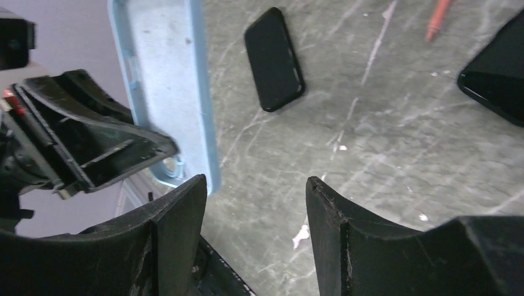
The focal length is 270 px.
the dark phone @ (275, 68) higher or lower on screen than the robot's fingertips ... higher
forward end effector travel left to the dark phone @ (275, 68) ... 26 centimeters
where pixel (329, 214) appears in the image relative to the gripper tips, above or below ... below
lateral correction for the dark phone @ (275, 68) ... right
